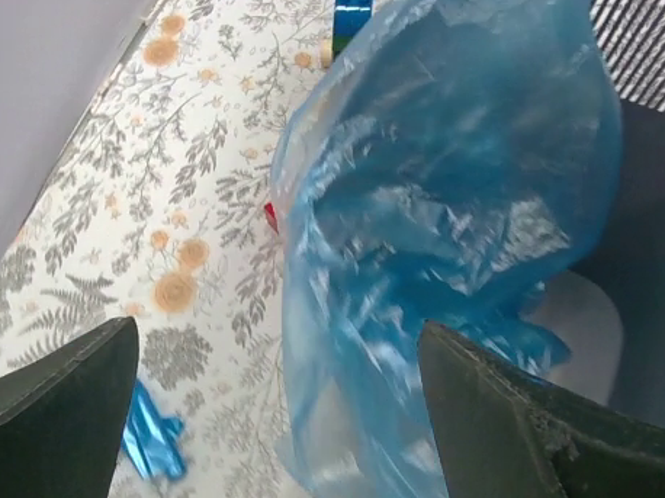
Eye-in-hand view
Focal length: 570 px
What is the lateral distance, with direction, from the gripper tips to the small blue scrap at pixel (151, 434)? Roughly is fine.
left by 0.11 m

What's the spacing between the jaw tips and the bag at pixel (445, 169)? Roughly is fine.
0.11 m

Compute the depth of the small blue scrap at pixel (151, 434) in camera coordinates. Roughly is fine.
0.47 m

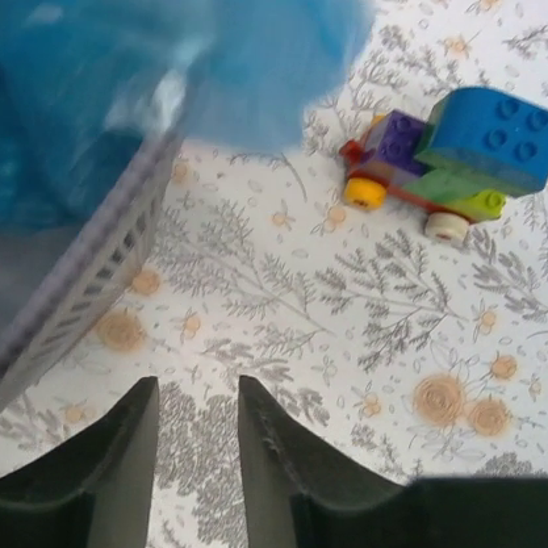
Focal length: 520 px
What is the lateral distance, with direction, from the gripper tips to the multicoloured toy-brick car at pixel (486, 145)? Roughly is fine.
right by 0.14 m

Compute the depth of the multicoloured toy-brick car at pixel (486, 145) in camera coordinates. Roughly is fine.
0.25 m

